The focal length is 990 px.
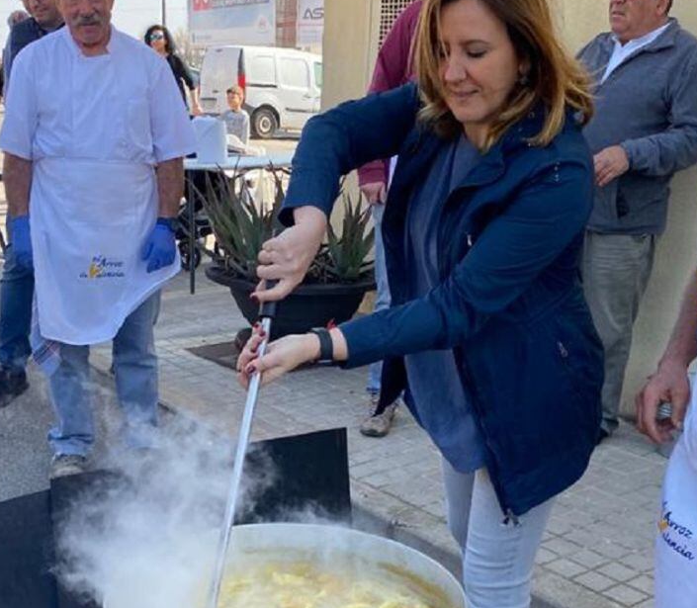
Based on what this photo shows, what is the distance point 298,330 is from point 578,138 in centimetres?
323

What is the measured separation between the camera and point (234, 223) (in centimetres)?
554

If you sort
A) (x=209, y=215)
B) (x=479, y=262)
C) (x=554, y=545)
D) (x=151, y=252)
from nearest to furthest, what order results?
(x=479, y=262), (x=554, y=545), (x=151, y=252), (x=209, y=215)

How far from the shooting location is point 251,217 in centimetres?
570

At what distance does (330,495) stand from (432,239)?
2.86ft

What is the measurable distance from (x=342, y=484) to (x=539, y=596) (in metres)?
0.88

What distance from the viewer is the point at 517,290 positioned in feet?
6.38

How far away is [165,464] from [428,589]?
104 cm

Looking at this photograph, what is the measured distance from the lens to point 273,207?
5753 mm

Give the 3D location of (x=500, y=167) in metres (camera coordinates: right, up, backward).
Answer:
(0.30, 0.27, -1.95)

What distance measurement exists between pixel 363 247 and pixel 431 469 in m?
1.52

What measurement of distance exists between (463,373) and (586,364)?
28 cm

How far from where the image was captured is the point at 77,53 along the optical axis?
393 centimetres

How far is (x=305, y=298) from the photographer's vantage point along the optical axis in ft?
16.9

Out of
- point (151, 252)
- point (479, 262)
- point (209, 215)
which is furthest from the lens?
point (209, 215)

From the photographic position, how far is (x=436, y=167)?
7.25 ft

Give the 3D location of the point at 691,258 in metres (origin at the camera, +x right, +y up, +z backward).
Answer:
(1.53, 0.20, -4.42)

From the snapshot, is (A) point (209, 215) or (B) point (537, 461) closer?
(B) point (537, 461)

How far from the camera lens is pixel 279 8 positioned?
35.1 metres

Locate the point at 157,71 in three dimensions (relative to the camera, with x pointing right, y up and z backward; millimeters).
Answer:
(-780, 949, -4066)

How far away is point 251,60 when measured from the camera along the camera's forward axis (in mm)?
25031

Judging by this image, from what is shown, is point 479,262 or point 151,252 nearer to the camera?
point 479,262

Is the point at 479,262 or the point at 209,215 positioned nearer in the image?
the point at 479,262
